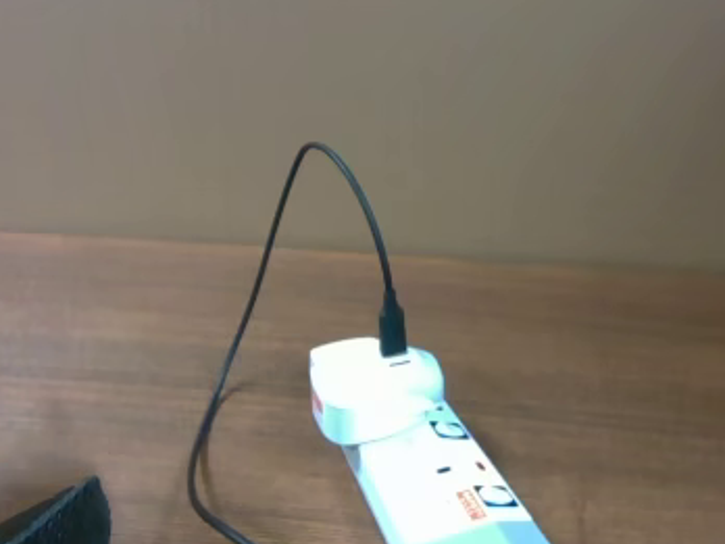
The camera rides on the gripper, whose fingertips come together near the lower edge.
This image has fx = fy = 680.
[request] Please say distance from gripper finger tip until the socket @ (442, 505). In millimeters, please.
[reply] around 235 millimeters
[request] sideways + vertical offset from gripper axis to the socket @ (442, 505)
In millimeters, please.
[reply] right by 3 millimeters, down by 160 millimeters
